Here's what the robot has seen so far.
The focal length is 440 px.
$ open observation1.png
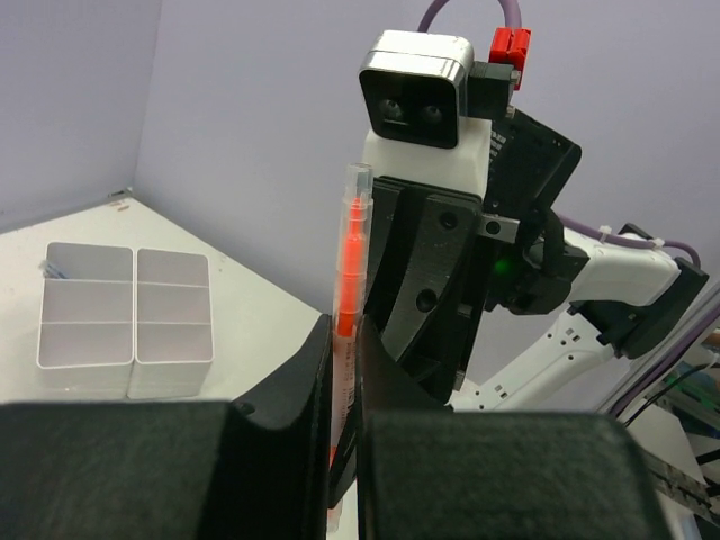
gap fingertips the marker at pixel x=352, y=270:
3.0 centimetres
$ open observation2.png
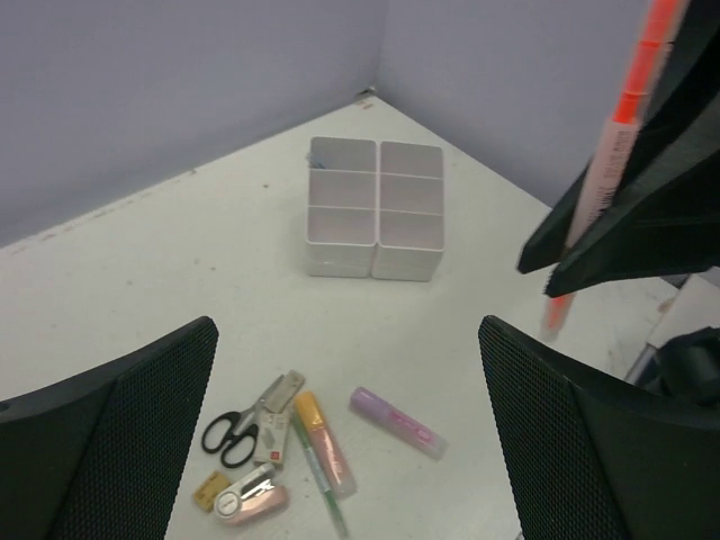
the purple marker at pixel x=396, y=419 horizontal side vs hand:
right
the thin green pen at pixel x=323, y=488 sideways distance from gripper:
3.6 centimetres to the left
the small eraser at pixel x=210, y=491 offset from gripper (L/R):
14.5 centimetres to the left
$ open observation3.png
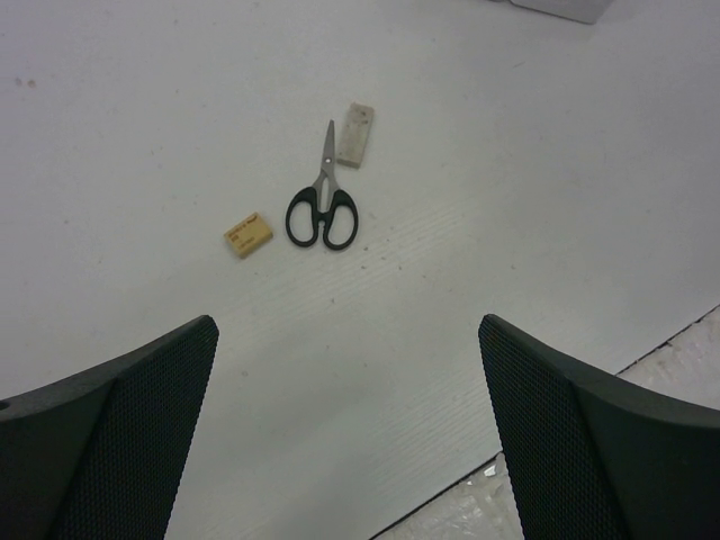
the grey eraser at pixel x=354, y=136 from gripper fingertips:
26.0 centimetres
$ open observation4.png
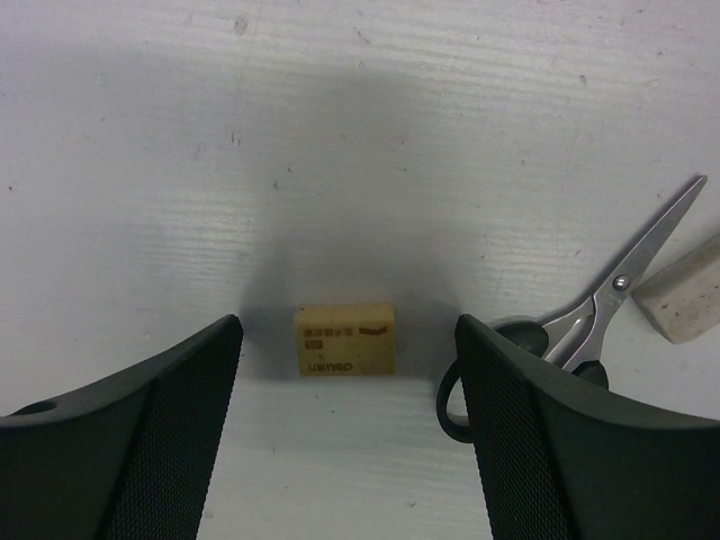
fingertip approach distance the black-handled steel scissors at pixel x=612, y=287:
1.1 centimetres
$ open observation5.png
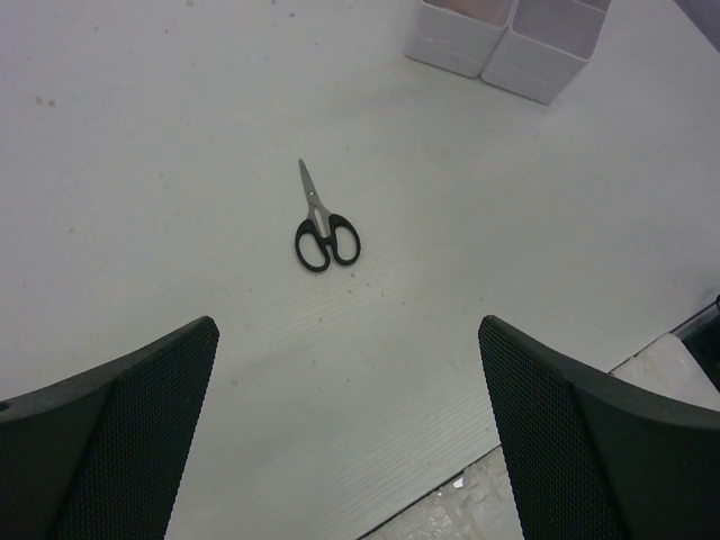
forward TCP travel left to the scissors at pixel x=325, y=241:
20.7 centimetres
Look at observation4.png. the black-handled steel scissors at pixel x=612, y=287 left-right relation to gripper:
right
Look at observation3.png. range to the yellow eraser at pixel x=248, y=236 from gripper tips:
21.7 centimetres
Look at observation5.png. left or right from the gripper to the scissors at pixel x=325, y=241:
left
